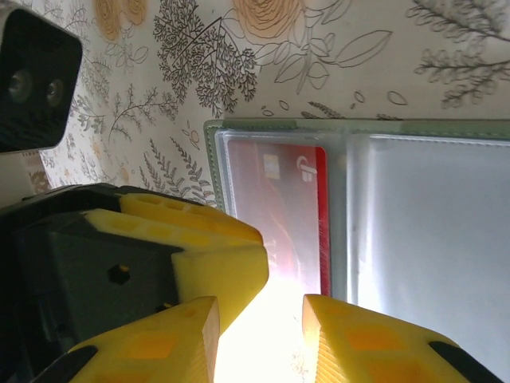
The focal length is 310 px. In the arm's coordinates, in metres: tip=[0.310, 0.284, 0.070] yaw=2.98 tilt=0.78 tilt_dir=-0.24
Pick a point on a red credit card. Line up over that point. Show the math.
Red credit card: at (279, 179)
Going straight down, the gripper lands at: (344, 246)
Error right in the image ≈ -0.033 m
Error up in the image ≈ 0.021 m
Image right, in the arm's axes = (cos(yaw), sin(yaw)) = (cos(2.98), sin(2.98)) = (-0.987, 0.161)
Image up, in the arm's axes = (-sin(yaw), cos(yaw)) = (-0.161, -0.987)
Move = error right · image right + error up · image up = -0.033 · (-0.987, 0.161) + 0.021 · (-0.161, -0.987) = (0.029, -0.026) m
Goal = tip + move = (0.310, 0.284) + (0.029, -0.026) = (0.339, 0.258) m
Distance to move = √(0.029² + (-0.026)²) = 0.039 m
Already lined up (within 0.02 m)? 0.039 ≥ 0.02, so no
